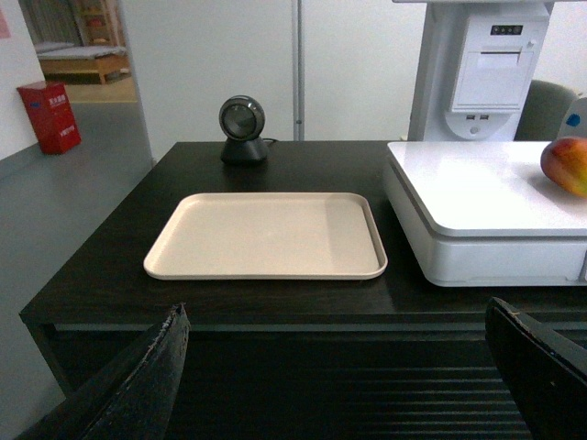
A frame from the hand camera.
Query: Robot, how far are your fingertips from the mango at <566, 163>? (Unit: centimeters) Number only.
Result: 44.2
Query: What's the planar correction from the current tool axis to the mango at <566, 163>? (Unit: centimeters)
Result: 29.4 to the right; 8.0 down
